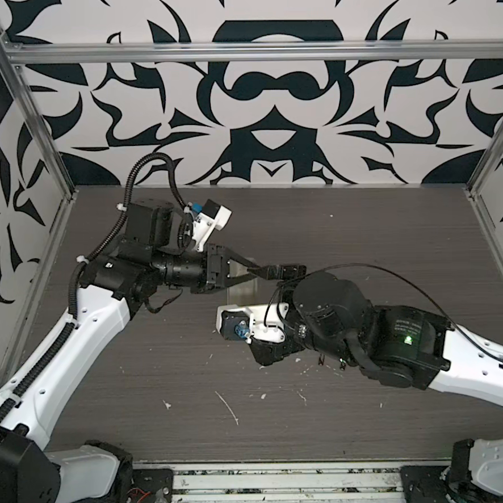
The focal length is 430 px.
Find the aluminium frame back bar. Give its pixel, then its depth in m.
(269, 53), 0.957 m
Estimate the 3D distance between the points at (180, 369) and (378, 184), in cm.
76.9
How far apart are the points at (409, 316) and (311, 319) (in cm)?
11.0
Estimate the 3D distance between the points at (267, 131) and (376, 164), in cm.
32.9
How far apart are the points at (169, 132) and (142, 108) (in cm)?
9.3
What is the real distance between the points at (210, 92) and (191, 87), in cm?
4.6
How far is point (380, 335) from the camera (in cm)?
48.4
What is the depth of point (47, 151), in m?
1.14
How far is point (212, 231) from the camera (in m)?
0.69
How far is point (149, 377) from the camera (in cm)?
88.2
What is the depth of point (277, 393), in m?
0.87
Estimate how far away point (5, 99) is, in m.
1.01
